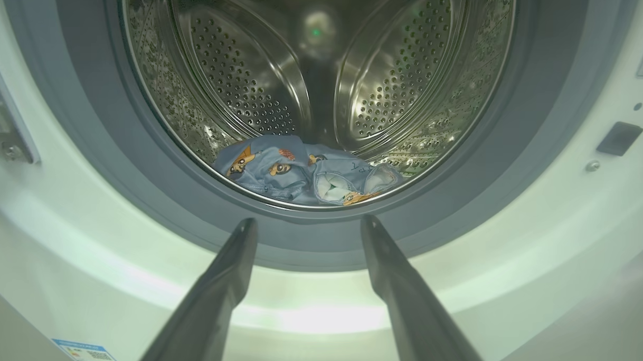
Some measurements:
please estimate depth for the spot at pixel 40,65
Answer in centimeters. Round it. 12 centimeters
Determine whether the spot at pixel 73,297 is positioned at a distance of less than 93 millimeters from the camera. No
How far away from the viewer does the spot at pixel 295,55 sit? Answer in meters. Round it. 0.41 meters
